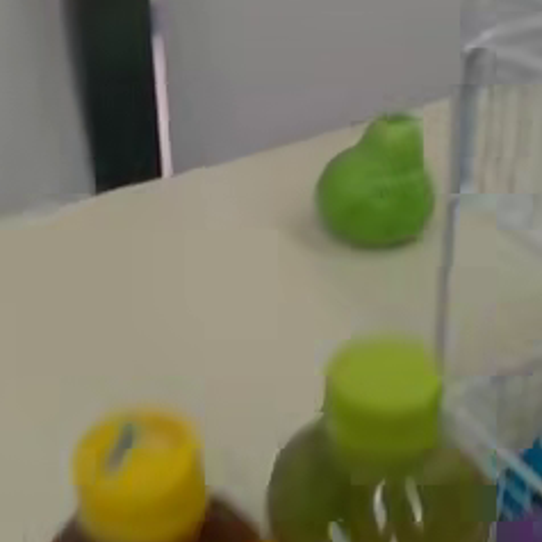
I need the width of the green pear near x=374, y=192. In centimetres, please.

Probably around 7.0 centimetres.

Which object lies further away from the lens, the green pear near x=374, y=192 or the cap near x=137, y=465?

The green pear is deeper.

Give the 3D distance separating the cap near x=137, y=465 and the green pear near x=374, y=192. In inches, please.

14.6 inches

